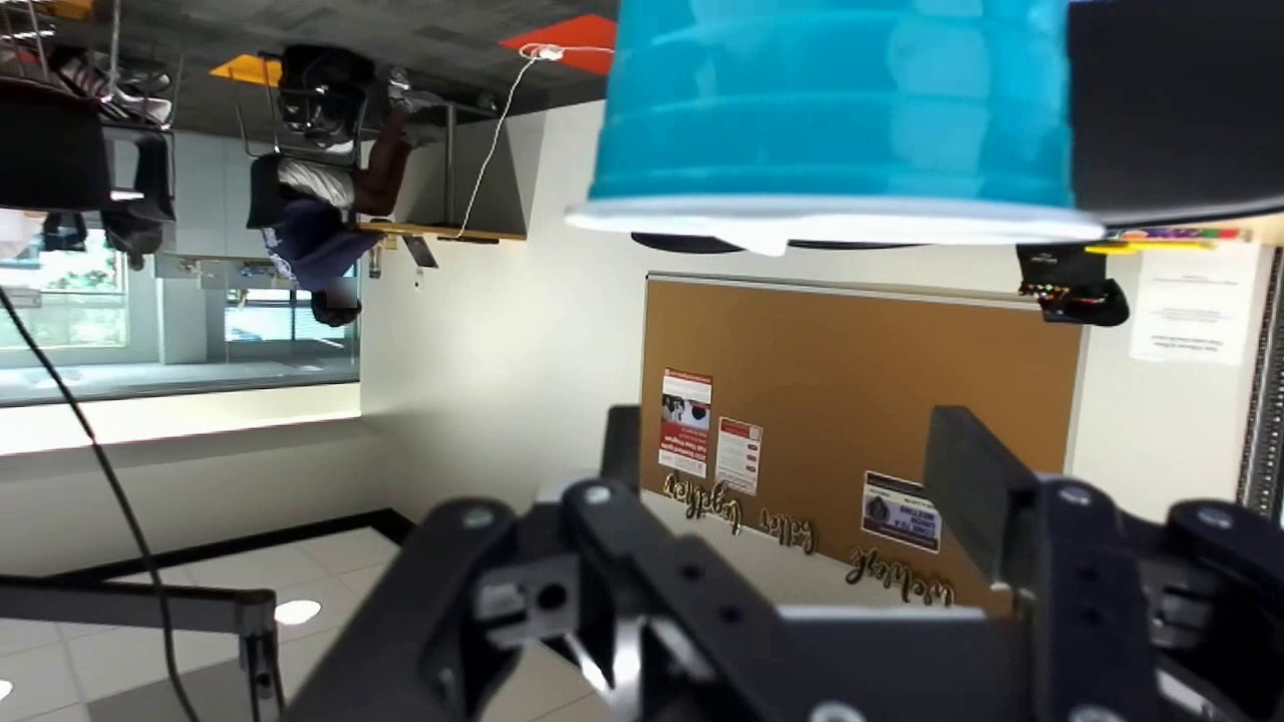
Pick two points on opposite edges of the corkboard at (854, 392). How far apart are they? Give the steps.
Physical span ≈ 96.8 cm
Opposite edges: (834, 557), (866, 295)
Span in pixels = √((866 - 834)² + (557 - 295)²) = 264 px
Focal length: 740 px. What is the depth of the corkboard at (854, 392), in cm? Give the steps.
Depth = focal length × physical span / span in pixels = 740 × 96.8 / 264 = 271.3 cm
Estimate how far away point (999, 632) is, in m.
0.09
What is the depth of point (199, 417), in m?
4.93
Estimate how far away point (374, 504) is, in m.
5.37
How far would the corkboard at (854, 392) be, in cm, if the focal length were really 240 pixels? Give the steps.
Depth = focal length × physical span / span in pixels = 240 × 96.8 / 264 = 88.0 cm
